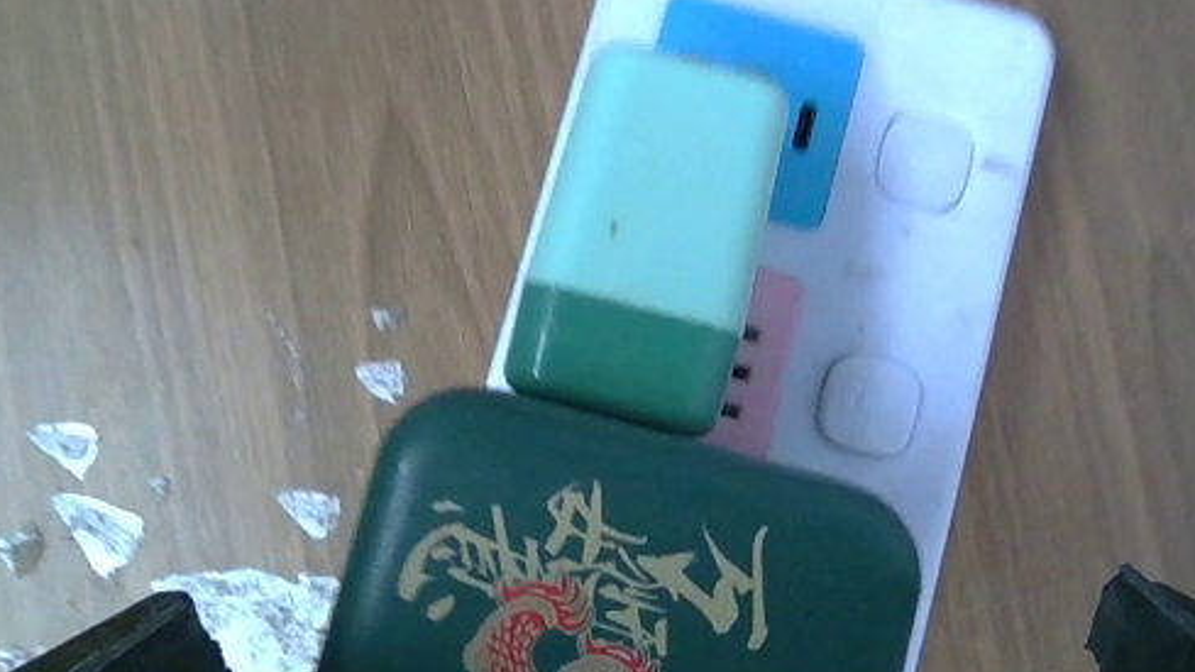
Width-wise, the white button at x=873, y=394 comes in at 15 mm.
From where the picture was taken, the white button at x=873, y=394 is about 154 mm away.
